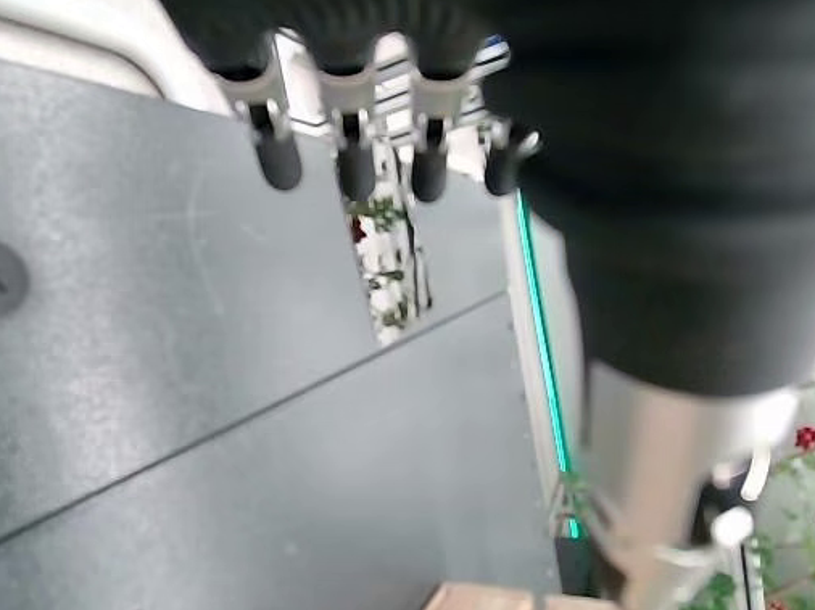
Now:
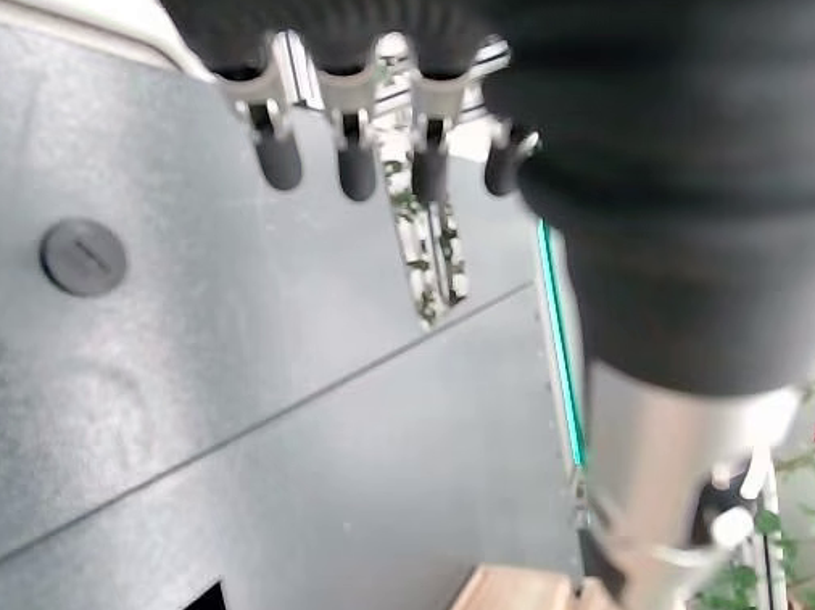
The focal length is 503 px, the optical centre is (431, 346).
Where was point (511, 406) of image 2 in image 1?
[481, 417]
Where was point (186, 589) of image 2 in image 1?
out of view
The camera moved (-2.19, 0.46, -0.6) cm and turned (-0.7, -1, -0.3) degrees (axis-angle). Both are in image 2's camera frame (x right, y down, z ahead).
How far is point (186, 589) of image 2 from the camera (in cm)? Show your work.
Match in image 1: out of view, so can't triangulate
Depth by eye ≈ 17.5 cm
